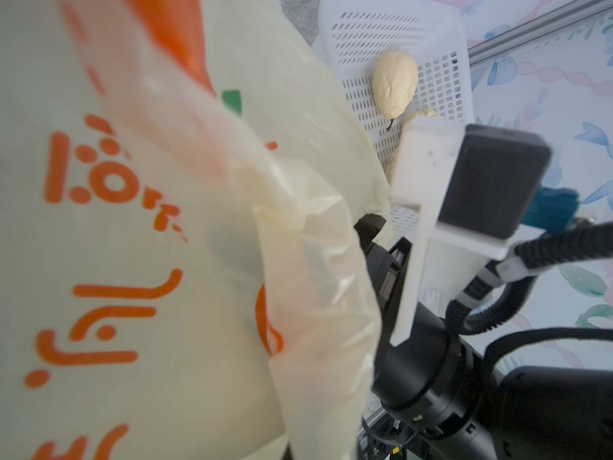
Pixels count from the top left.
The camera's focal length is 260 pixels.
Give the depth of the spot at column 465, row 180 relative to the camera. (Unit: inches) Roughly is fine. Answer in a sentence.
In this image, the depth of the spot at column 465, row 180 is roughly 3 in.
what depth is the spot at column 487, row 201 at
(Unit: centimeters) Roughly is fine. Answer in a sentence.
The camera sees the spot at column 487, row 201 at a depth of 8 cm.
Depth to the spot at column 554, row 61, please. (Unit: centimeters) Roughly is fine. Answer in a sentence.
From where the picture was taken, the spot at column 554, row 61 is about 51 cm away.
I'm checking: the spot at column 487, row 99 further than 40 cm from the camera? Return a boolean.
true
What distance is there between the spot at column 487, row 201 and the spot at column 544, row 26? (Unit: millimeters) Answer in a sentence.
A string stretched from the spot at column 487, row 201 to the spot at column 544, row 26 would measure 729 mm.
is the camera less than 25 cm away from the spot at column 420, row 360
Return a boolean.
true
